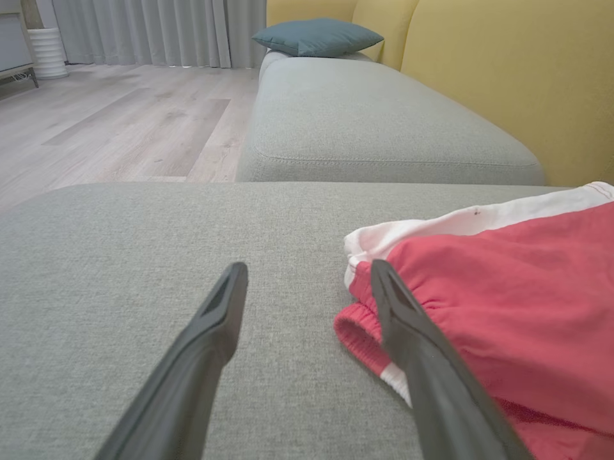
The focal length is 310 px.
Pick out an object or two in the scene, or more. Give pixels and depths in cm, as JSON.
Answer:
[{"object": "garment", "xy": [538, 319], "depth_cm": 12.4}, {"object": "yellow backrest", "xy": [568, 84], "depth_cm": 55.8}, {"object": "teal pillow", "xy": [316, 35], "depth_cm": 143.0}]

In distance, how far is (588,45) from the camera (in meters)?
0.524

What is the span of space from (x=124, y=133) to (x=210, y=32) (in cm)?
217.7

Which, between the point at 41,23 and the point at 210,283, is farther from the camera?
the point at 41,23

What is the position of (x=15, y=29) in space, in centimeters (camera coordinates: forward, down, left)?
(205.5, -137.8, 199.0)

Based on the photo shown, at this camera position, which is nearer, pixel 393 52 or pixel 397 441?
pixel 397 441

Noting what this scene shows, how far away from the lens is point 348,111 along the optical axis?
623 mm

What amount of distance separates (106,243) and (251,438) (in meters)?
0.191

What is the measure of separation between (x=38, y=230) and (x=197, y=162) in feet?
3.525

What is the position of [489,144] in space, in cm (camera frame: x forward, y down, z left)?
(56.6, -15.6, -33.1)

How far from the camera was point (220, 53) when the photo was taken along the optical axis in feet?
10.570

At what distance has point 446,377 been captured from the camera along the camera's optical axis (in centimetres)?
6.4

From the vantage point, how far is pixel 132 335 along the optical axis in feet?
0.556

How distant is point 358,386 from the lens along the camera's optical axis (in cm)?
14.8

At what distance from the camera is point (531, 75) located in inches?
25.47

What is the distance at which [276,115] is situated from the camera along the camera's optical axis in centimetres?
63.1

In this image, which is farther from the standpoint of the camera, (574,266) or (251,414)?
(574,266)

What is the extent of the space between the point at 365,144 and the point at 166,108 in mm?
1796
